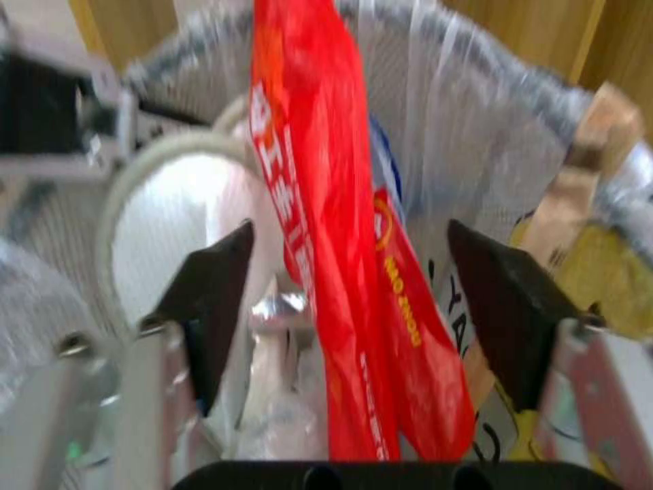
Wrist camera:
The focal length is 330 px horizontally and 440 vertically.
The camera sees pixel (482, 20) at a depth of 57.7 centimetres.
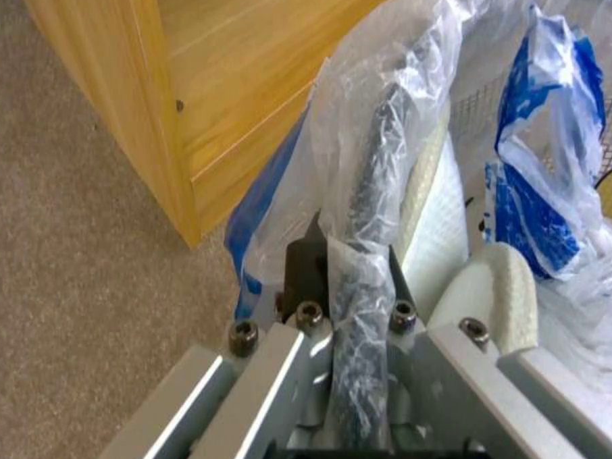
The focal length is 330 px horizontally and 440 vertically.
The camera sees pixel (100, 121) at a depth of 44.9 centimetres.
